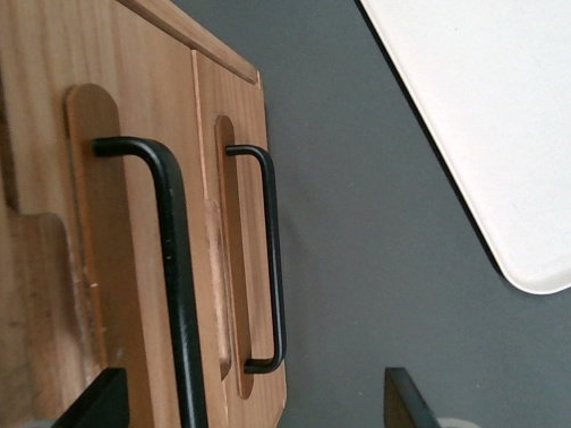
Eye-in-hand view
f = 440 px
The distance from the camera to the surface at 407,424 is 4 inches.
The distance between the camera and the surface at 348,52 comes out to 16 inches.
Measured from the camera, the surface at 321,104 is 17 inches away.
Checking the surface at 516,228 against the surface at 31,404, the one with less depth is the surface at 31,404.
